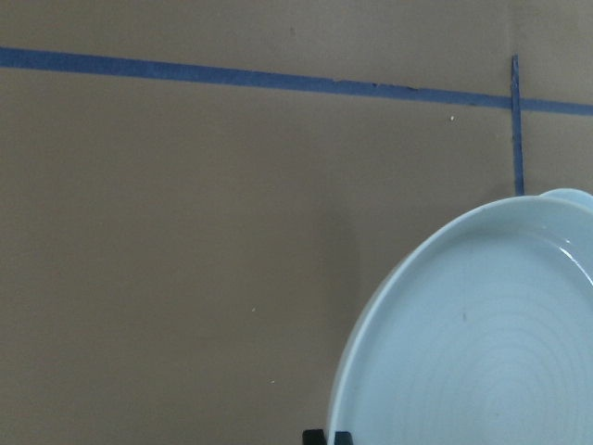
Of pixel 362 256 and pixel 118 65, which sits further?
pixel 362 256

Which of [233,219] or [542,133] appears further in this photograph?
[542,133]

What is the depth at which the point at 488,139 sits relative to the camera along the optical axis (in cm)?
31.3

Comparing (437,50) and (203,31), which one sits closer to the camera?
(203,31)

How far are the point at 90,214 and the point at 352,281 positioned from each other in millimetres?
154

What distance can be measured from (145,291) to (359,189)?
0.459 feet

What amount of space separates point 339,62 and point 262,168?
8.4 centimetres

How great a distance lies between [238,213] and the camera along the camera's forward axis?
24.8cm

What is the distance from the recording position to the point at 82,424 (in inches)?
8.56

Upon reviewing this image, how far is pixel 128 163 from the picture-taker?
227 millimetres

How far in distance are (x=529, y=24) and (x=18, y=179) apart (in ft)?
1.17

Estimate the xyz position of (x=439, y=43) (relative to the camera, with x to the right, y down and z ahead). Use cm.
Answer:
(9.8, -12.8, 29.8)

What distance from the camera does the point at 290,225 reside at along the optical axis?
258 millimetres

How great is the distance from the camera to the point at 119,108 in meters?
0.23

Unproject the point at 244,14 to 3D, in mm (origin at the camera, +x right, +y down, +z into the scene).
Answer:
(-30, -124, 250)

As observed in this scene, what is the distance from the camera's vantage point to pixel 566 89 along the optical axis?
13.39 inches

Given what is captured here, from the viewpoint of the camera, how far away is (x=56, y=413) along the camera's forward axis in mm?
214

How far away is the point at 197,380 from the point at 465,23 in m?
0.29

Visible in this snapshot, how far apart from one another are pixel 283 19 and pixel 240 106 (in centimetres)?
6.0

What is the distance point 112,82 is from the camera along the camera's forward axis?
225 millimetres

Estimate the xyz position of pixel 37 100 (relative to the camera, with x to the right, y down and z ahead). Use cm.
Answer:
(-12.6, -6.4, 21.3)
